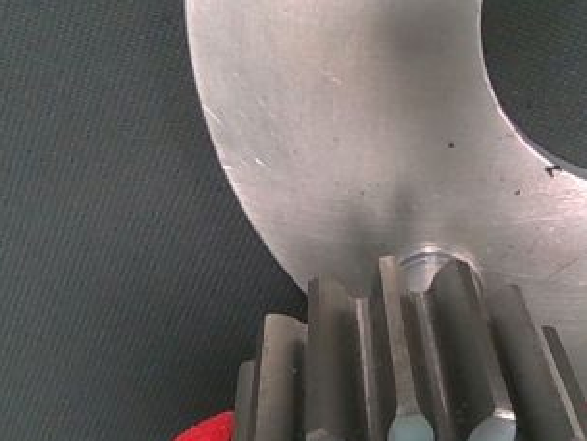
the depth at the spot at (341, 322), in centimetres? Estimated at 8.6 centimetres.
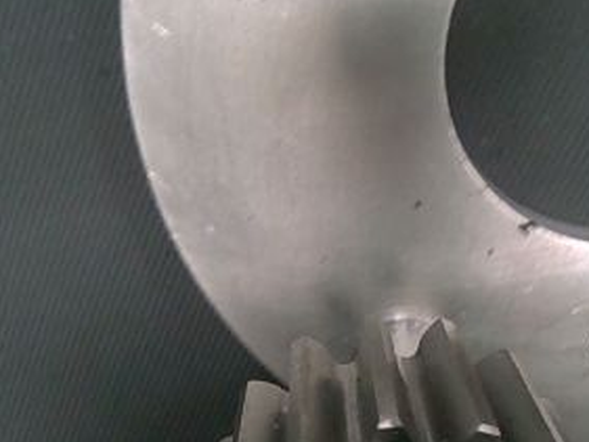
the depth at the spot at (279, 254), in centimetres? Estimated at 11.7 centimetres.
